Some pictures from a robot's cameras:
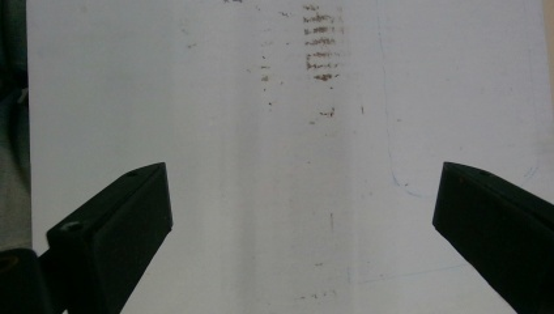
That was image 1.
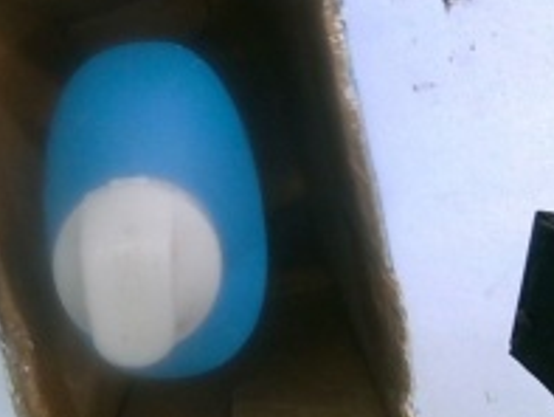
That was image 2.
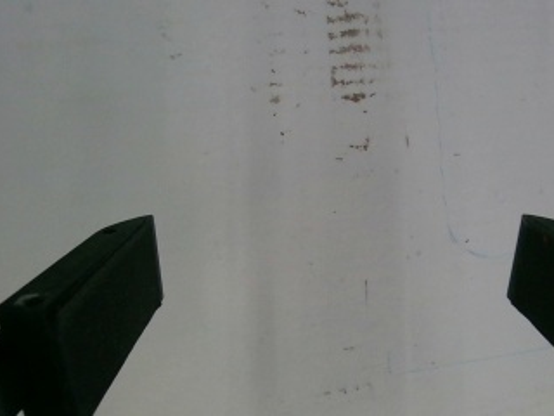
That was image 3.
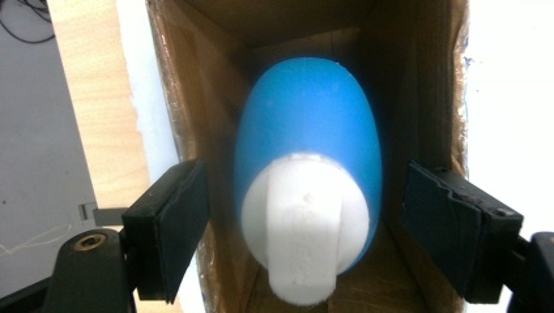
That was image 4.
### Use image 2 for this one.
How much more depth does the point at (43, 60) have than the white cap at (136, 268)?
Around 5 inches, I think.

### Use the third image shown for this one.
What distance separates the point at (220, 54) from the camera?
Looks like 10 inches.

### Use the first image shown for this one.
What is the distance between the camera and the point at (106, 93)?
I'd estimate 9 inches.

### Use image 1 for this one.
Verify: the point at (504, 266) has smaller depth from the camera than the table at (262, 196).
Yes.

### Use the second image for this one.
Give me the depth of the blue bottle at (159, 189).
5 inches or so.

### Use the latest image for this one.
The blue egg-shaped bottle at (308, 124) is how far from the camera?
It's about 3 inches away.

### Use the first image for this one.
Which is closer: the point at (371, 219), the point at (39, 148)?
Looks like the point at (39, 148).

